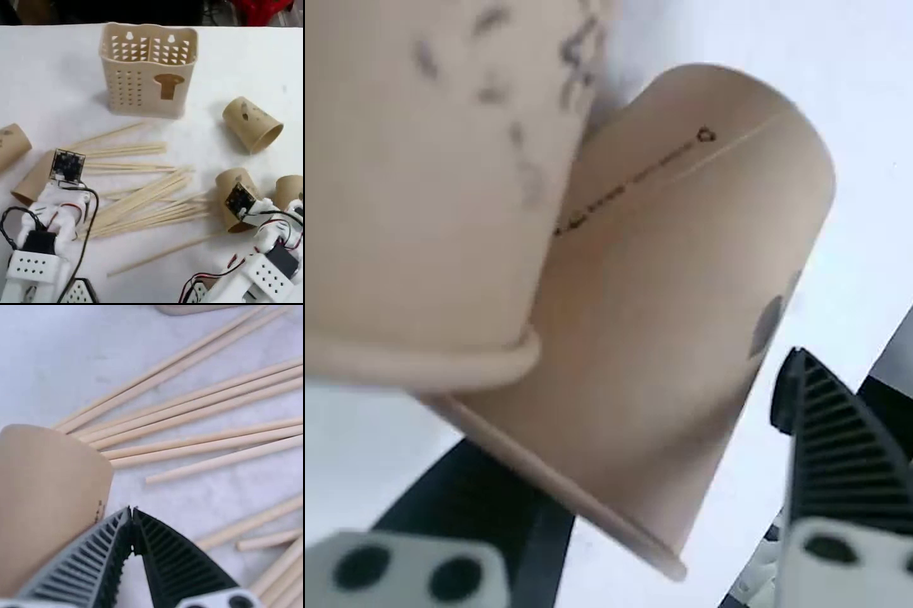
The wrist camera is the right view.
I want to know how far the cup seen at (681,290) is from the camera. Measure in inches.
4.1 in
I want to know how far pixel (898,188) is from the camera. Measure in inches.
11.8 in
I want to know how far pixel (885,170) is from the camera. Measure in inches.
11.0 in
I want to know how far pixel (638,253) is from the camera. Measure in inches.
4.1 in
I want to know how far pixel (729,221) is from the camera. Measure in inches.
4.4 in
